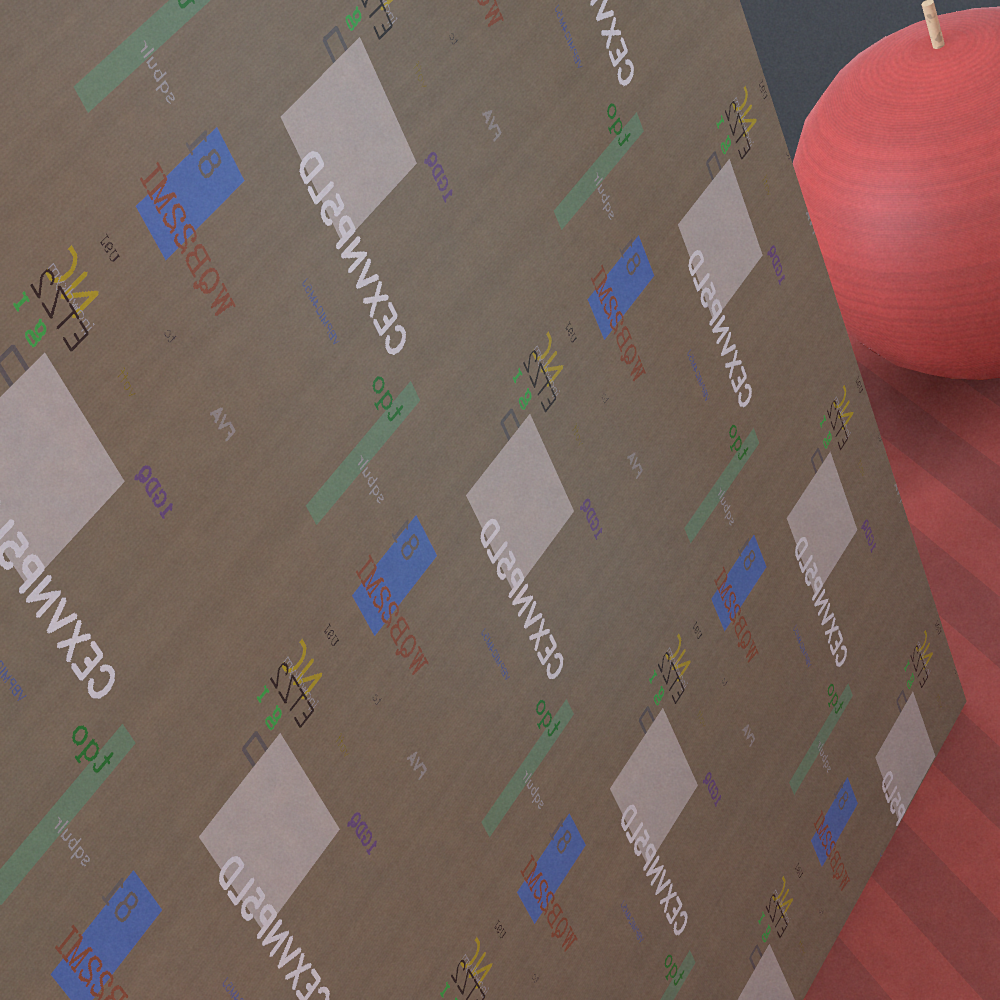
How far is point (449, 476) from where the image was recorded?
266 millimetres

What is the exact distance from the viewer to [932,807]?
1.248 ft

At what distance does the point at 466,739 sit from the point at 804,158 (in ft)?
0.695

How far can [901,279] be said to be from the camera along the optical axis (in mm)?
428

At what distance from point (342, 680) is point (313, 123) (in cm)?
6.7

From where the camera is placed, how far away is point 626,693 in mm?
304

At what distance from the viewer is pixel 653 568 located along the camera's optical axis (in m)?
0.306

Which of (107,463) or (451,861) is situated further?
(451,861)

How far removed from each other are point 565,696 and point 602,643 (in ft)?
0.035

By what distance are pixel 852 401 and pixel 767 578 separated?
0.120ft

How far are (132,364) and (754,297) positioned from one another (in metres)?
0.126

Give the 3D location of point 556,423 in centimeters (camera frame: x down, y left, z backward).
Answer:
(-1.0, -0.8, -28.3)

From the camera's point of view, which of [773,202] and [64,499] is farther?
[773,202]

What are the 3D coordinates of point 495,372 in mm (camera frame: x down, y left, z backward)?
(-17, 1, -271)

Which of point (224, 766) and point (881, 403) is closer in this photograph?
point (224, 766)

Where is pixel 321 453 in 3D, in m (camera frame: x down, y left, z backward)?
(-0.006, 0.021, -0.247)

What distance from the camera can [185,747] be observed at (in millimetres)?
235

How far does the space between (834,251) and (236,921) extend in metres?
0.241

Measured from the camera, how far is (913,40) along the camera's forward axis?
0.439 m

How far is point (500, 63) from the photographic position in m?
0.264

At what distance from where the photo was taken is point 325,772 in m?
0.254

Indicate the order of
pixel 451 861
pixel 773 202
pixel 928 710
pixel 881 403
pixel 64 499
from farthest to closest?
pixel 881 403, pixel 928 710, pixel 773 202, pixel 451 861, pixel 64 499

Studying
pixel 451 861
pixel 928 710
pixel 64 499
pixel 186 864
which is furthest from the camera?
pixel 928 710
